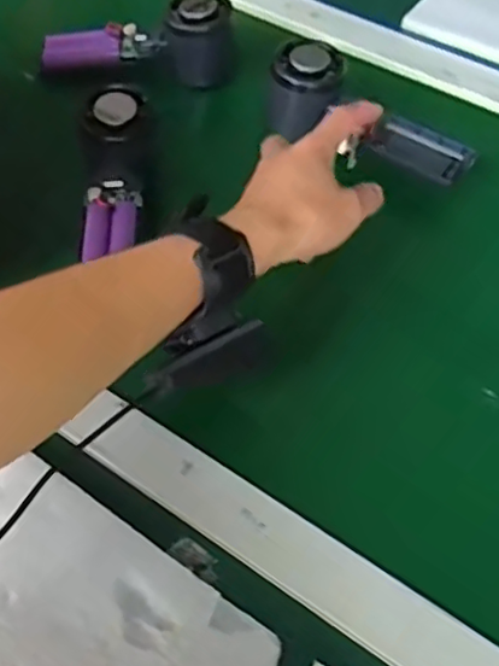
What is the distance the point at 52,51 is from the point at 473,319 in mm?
429

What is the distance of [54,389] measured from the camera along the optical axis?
12.60 inches

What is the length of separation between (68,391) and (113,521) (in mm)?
90

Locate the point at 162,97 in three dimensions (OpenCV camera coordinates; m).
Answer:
(-0.079, -0.202, 0.654)

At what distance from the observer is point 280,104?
0.588 meters

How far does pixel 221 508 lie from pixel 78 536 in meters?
0.082

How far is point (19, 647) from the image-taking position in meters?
0.334

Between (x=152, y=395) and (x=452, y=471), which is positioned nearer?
(x=152, y=395)

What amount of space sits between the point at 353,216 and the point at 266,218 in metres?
0.066

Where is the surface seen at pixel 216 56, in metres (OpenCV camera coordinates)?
(-0.030, -0.222, 0.623)

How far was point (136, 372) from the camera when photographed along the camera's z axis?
1.218ft

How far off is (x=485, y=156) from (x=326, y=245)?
27.3 centimetres

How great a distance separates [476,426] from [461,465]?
0.037 m

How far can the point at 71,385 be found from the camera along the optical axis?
0.328 meters

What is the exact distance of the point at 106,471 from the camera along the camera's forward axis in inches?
14.56

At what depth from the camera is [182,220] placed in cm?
38.8

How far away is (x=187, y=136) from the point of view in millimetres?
691

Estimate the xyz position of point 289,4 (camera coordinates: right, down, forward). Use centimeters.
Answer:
(3.3, -30.2, 72.5)

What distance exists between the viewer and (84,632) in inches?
13.40
